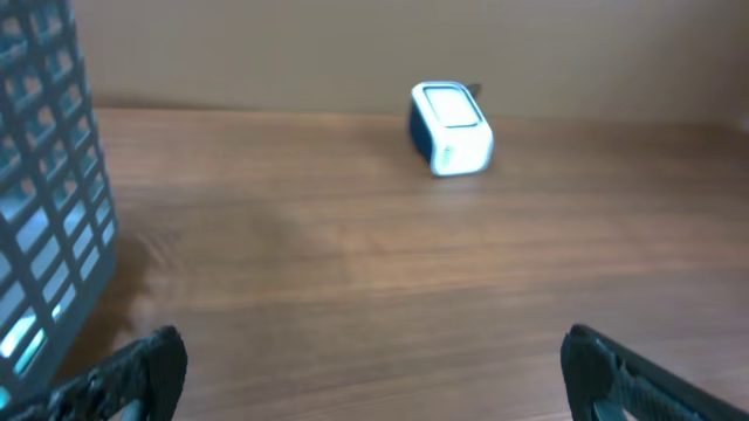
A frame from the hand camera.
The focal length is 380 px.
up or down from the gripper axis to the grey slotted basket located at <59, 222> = Down.
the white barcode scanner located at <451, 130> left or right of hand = Right.
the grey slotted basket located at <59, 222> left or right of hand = Left.
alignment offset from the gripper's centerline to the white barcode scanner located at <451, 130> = Right by 0.101 meters, down by 0.054 meters.
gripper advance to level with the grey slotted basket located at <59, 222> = 0.139 meters.
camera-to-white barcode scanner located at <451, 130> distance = 0.508 meters.
